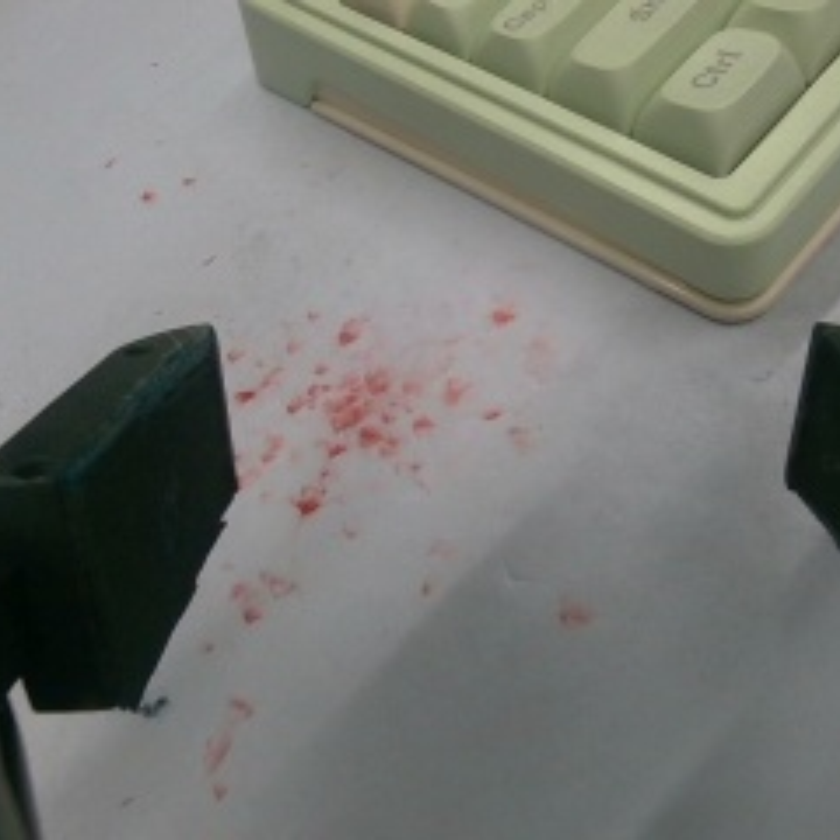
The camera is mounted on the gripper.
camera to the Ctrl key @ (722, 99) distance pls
I'd estimate 11.5 centimetres.
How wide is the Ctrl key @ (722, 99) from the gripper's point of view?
Close to 2.3 centimetres.
